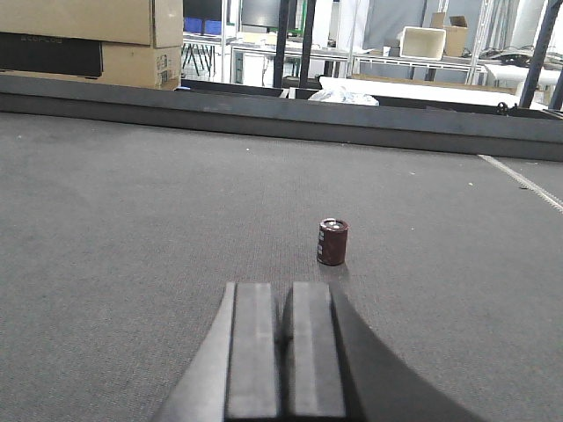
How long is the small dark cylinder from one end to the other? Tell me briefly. The longest side of the small dark cylinder is approximately 1.9 inches.
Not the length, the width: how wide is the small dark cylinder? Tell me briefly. In reality, the small dark cylinder is 1.1 inches wide.
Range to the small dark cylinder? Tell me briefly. Seen from the camera, the small dark cylinder lies at a depth of 17.4 inches.
